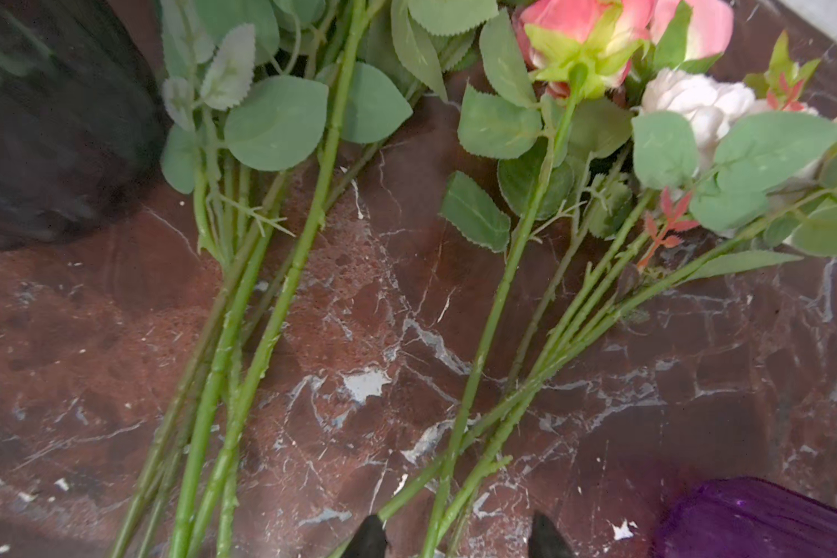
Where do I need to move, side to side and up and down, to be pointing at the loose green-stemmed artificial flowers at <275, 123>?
0.066m left, 0.085m up
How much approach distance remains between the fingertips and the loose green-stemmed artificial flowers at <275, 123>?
0.100m
